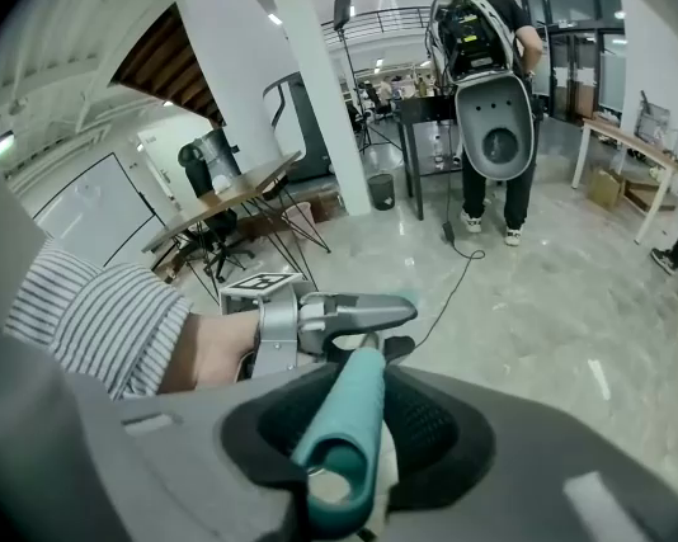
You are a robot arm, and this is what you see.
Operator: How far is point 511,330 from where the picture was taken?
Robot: Approximately 0.648 m.
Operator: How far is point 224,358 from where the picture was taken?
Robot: Approximately 0.130 m.
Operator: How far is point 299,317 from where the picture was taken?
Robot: Approximately 0.172 m.
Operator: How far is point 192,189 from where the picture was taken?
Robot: Approximately 1.256 m.
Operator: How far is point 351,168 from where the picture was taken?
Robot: Approximately 1.440 m.
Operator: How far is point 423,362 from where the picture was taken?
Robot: Approximately 0.724 m.
